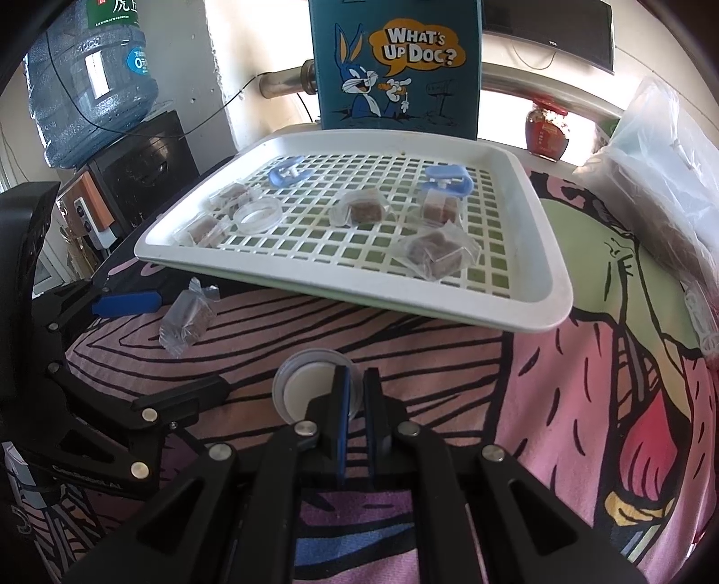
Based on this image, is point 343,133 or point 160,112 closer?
point 343,133

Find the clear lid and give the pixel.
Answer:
[305,391]

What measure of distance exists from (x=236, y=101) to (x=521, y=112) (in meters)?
0.54

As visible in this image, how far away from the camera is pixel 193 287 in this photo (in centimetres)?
15.7

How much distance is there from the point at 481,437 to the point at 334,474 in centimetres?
7.5

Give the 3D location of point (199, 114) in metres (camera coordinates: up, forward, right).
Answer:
(0.377, 0.388, -0.313)

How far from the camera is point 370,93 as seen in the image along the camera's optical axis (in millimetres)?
341

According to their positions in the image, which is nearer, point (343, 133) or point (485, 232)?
point (485, 232)

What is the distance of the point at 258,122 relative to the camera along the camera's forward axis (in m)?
0.47

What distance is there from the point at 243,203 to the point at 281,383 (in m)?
0.17

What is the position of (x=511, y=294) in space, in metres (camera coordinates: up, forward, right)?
(0.005, 0.143, 0.091)

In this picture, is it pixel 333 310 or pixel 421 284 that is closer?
pixel 421 284

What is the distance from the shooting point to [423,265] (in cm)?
13.4

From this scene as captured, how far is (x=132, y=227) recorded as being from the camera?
1.096 ft

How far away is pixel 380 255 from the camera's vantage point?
0.17m

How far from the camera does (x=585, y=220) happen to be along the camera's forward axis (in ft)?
0.68

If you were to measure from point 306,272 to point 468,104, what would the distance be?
1.207 ft

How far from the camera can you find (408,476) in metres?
0.07
